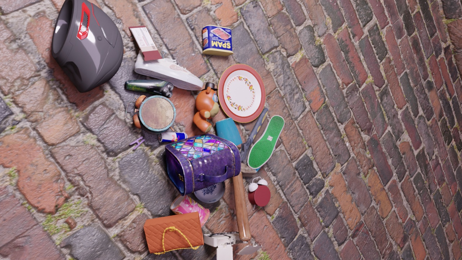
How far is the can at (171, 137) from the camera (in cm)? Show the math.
Opposite edges: (158, 137), (187, 136)
Real span ≈ 9.8 cm
Apparent span = sqrt((187 - 158)^2 + (137 - 136)^2) = 29 px
Focal length ≈ 330 px
Distance = focal length * real span / apparent span = 330 * 9.8 / 29 = 111.5 cm
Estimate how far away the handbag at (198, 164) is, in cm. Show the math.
Opposite edges: (167, 172), (238, 149)
Real span ≈ 24.0 cm
Apparent span = sqrt((238 - 167)^2 + (172 - 149)^2) = 75 px
Distance = focal length * real span / apparent span = 330 * 24.0 / 75 = 105.6 cm
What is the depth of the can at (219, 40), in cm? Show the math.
Opposite edges: (202, 40), (231, 40)
Real span ≈ 10.8 cm
Apparent span = 231 - 202 = 29 px
Distance = focal length * real span / apparent span = 330 * 10.8 / 29 = 122.9 cm
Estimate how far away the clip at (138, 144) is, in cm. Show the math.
Opposite edges: (129, 145), (142, 136)
Real span ≈ 4.9 cm
Apparent span = sqrt((142 - 129)^2 + (145 - 136)^2) = 16 px
Distance = focal length * real span / apparent span = 330 * 4.9 / 16 = 101.1 cm
